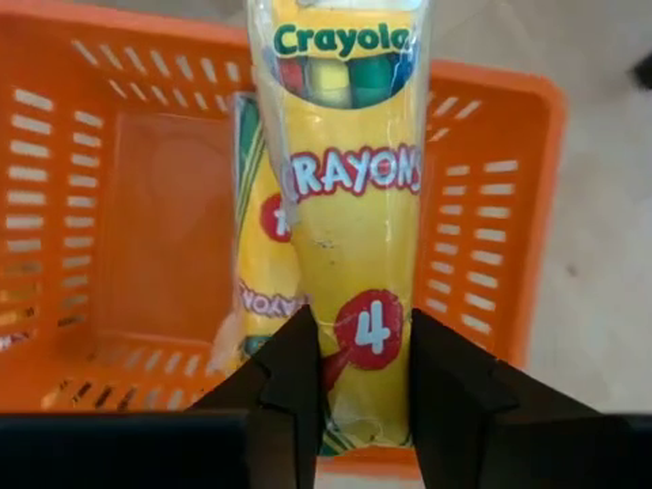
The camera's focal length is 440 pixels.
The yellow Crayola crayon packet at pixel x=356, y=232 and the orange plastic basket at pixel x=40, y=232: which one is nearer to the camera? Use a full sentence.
Weighing the yellow Crayola crayon packet at pixel x=356, y=232 against the orange plastic basket at pixel x=40, y=232 for camera distance, the nearer is the yellow Crayola crayon packet.
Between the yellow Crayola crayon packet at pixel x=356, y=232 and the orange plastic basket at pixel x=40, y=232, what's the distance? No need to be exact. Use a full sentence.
A straight line from the yellow Crayola crayon packet at pixel x=356, y=232 to the orange plastic basket at pixel x=40, y=232 would be 109 millimeters long.
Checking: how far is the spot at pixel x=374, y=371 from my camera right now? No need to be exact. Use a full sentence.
By my estimate, the spot at pixel x=374, y=371 is 82 millimeters from the camera.
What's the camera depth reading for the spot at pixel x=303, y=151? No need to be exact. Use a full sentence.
From where the picture was taken, the spot at pixel x=303, y=151 is about 74 millimeters away.
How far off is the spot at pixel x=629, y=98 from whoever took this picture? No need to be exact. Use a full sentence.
The depth at the spot at pixel x=629, y=98 is 180 millimeters.
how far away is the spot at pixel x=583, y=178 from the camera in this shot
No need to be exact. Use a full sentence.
From the lens, the spot at pixel x=583, y=178 is about 182 millimeters away.
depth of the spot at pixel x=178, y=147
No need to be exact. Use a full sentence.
The range from the camera to the spot at pixel x=178, y=147 is 164 millimeters.
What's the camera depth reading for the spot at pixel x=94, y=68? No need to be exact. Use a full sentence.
The depth at the spot at pixel x=94, y=68 is 128 millimeters.
